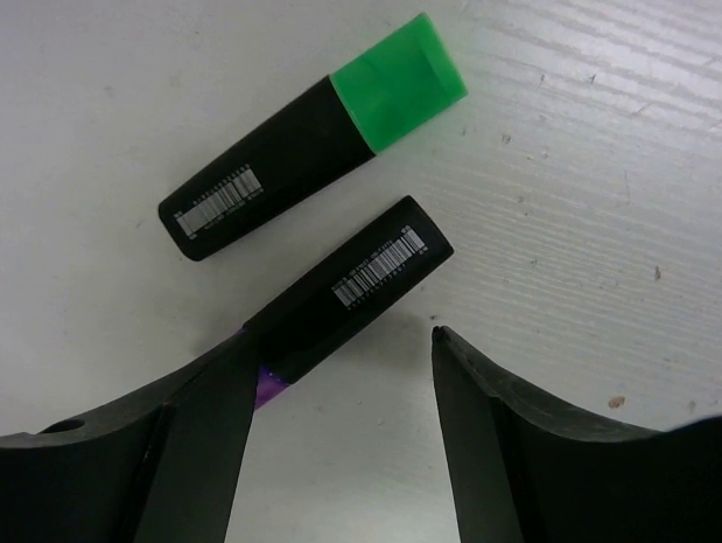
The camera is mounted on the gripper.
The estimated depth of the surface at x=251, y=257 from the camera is 0.16 m.
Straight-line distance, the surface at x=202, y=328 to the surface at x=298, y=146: 0.08 m.
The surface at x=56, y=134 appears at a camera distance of 0.16 m.
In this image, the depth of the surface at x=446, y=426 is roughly 0.13 m.
